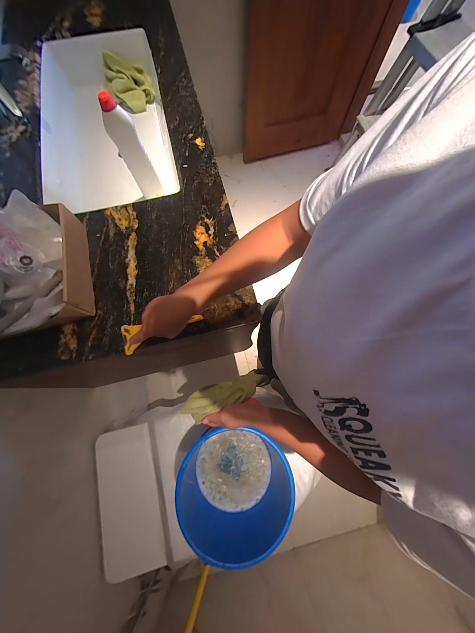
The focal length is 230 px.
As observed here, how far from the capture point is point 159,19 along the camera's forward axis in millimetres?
745

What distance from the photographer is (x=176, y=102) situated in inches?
26.18

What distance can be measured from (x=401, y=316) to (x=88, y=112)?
1230 mm

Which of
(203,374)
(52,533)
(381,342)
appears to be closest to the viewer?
(381,342)

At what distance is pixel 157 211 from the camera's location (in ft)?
1.832

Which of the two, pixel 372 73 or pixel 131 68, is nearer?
pixel 131 68

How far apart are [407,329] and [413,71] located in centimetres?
111.4

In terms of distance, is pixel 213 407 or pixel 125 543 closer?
pixel 213 407

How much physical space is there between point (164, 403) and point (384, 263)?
1.263 m

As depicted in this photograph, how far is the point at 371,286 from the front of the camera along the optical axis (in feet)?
0.603

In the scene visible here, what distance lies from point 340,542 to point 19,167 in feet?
5.555

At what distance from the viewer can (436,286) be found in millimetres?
150

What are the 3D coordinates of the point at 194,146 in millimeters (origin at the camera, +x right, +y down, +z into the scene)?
(-115, -459, 624)

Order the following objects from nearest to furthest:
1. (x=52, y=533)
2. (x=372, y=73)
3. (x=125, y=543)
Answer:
(x=52, y=533) → (x=125, y=543) → (x=372, y=73)

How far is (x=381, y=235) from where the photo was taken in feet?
0.584

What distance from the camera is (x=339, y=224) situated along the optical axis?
0.676 feet

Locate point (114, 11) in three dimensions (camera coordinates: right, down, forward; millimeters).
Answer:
(-404, -998, 758)

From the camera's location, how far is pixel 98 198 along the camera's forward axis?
3.074 ft

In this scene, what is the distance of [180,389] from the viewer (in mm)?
1227

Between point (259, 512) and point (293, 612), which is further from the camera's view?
point (293, 612)

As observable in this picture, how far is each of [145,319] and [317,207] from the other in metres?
0.311

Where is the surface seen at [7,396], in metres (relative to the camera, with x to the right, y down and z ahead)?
(-0.575, 0.200, 0.580)

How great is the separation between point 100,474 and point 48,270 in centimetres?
63.4
